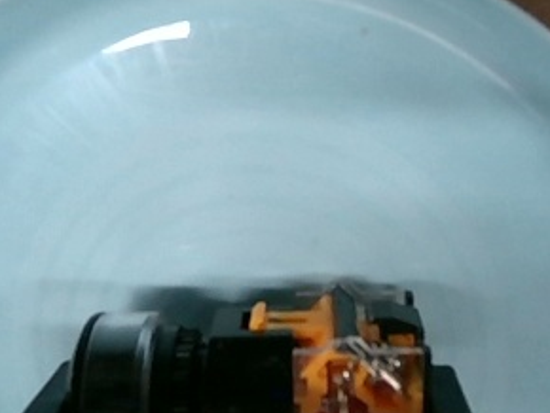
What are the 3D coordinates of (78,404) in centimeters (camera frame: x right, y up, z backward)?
(-3.5, -3.5, -13.7)

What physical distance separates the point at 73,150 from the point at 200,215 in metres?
0.030

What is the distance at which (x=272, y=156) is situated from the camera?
0.154m

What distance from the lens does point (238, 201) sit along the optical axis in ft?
0.517

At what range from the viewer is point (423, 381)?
139 millimetres

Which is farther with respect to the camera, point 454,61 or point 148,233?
point 148,233

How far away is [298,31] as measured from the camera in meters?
0.144

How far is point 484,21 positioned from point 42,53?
3.45 inches

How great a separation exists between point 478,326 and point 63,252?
0.301ft

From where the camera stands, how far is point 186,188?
0.158 metres

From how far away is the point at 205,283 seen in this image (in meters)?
0.163

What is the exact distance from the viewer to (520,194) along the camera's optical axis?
0.149m

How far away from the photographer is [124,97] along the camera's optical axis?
0.506 ft

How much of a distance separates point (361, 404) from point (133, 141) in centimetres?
7.1

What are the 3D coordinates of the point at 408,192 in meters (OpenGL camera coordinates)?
(0.028, 0.003, -0.153)

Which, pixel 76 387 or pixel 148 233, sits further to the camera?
pixel 148 233

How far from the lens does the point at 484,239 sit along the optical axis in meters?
0.153

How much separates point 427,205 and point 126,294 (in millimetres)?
69

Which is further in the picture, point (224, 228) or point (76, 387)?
point (224, 228)

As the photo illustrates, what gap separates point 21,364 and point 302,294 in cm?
6.6

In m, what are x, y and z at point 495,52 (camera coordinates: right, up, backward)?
(0.042, 0.029, -0.136)
